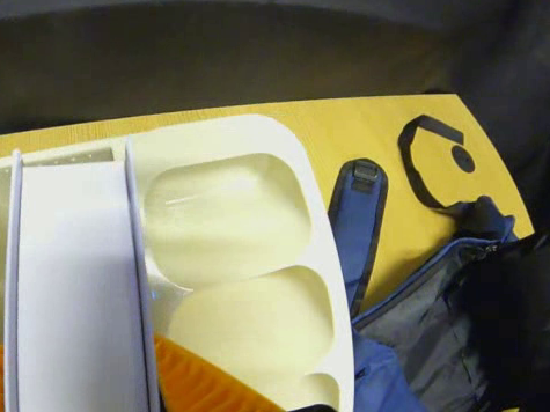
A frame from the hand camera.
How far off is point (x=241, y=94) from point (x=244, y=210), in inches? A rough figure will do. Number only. 11
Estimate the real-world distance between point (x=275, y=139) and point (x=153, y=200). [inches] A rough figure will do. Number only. 3
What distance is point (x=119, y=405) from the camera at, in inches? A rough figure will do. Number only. 3
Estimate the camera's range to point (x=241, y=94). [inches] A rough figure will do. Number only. 17
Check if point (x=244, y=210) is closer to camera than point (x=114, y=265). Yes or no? No
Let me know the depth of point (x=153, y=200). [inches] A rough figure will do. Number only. 7
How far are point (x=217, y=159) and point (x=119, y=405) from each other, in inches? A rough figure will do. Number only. 5
